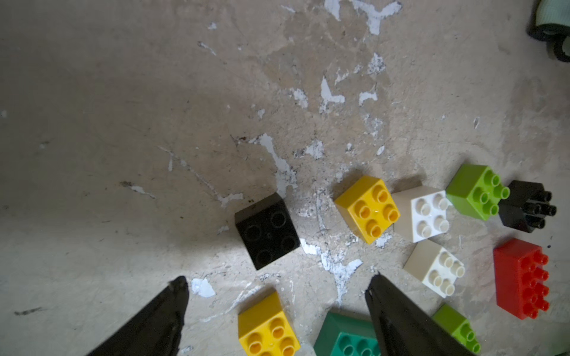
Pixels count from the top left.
remaining fingertip advance to the square yellow plastic brick at (369,210)? Give it in centimeters.

4.6 cm

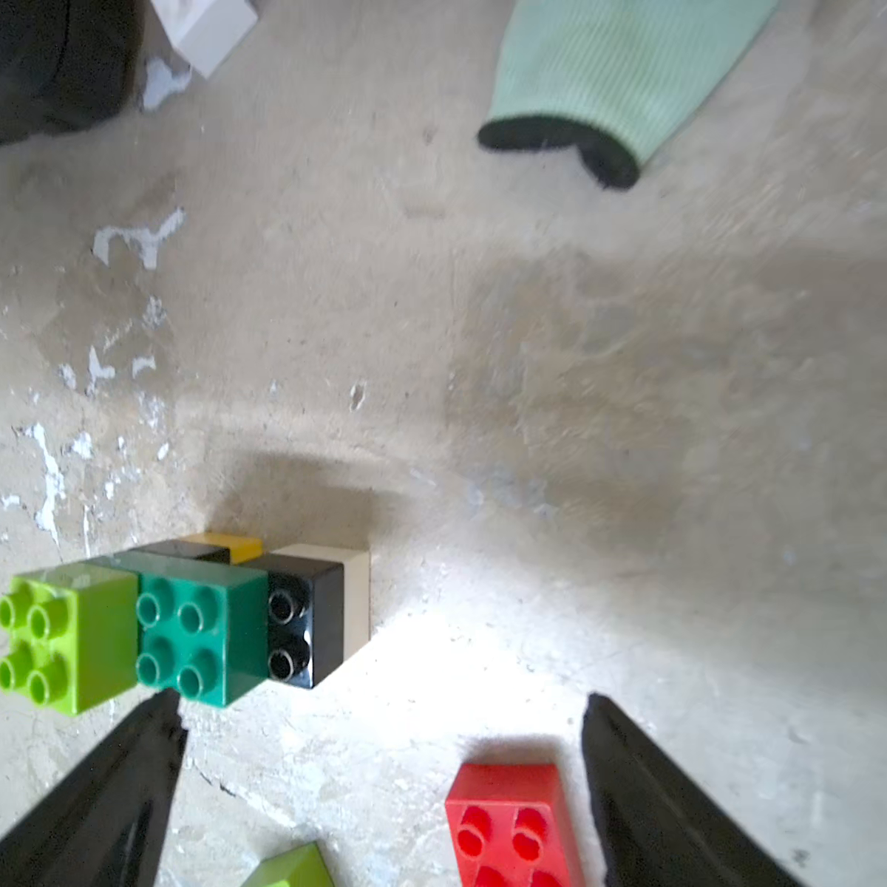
remaining fingertip advance to the lime brick at (66,607)? Give it in centimeters.

3.7 cm

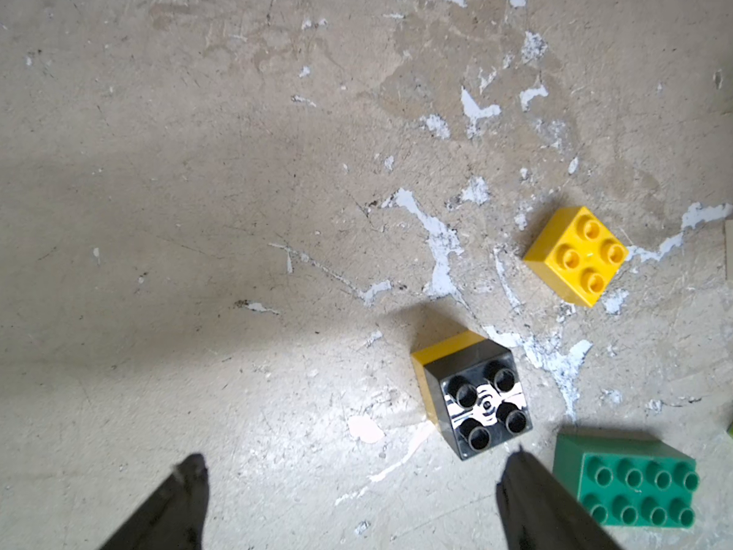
remaining fingertip advance to the square yellow plastic brick at (575,258)? Give it in centimeters.

10.2 cm

